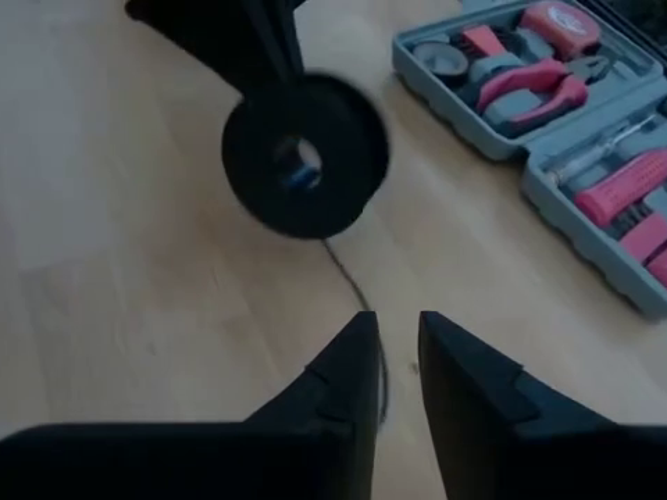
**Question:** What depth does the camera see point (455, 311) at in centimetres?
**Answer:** 23

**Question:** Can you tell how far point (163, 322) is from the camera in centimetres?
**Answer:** 21

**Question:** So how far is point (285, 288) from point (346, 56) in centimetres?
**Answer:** 20

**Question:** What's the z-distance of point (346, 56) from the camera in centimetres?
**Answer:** 33

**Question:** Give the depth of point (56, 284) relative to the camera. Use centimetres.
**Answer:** 21

